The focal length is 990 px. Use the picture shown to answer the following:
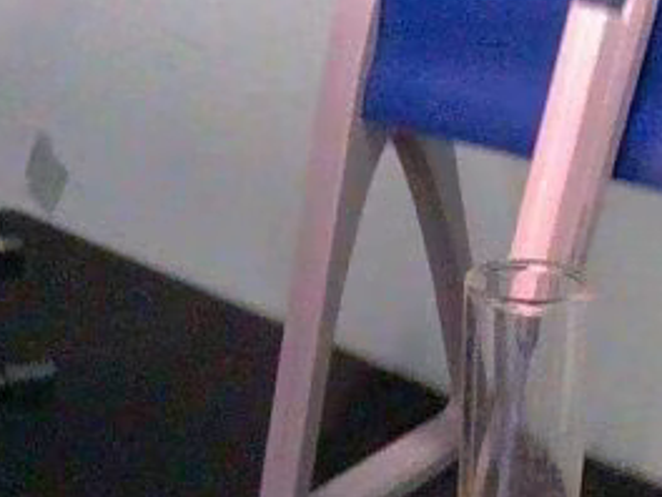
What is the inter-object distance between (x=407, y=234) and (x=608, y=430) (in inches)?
6.58

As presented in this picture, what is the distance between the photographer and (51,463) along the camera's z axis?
0.55 meters

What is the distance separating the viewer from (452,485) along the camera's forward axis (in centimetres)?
51.5

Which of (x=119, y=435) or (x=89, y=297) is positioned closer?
(x=119, y=435)

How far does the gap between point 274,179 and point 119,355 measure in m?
0.15

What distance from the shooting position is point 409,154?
45.6 cm

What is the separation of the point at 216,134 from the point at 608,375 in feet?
1.09

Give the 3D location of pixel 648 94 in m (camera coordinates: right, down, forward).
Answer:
(0.106, -0.052, 0.321)

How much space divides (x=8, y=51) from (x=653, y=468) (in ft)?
2.11

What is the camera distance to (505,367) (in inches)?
4.68

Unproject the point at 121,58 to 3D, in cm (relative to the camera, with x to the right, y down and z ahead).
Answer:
(-15.3, -14.1, 76.2)

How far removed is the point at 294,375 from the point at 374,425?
14.3cm

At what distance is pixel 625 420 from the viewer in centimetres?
51.2

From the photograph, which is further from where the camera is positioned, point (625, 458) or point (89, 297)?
point (89, 297)

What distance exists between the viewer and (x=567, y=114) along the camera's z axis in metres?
0.31

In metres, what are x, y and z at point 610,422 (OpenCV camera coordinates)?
(0.151, 0.095, 0.519)

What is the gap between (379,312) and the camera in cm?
63.3

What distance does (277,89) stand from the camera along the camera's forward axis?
64.6 centimetres

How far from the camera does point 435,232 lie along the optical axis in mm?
485

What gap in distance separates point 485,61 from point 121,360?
0.38 metres
